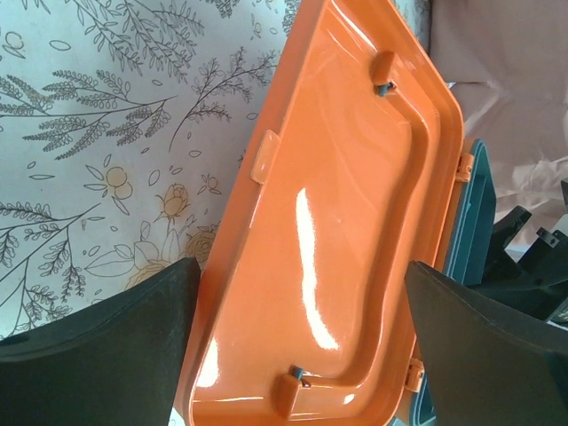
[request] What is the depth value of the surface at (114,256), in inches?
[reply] It's about 8.0 in away.
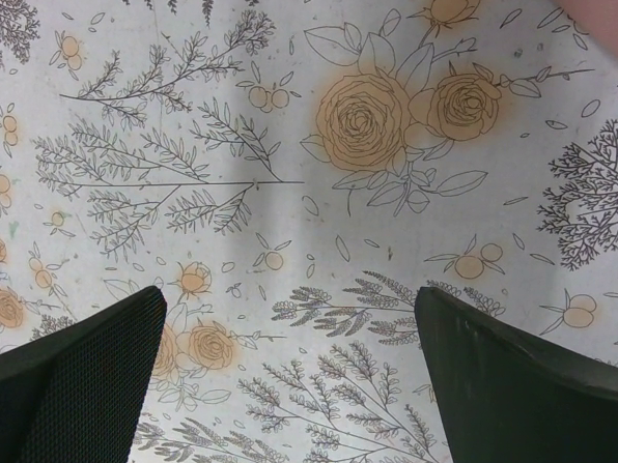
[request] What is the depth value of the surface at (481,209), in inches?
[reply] It's about 7.4 in away.
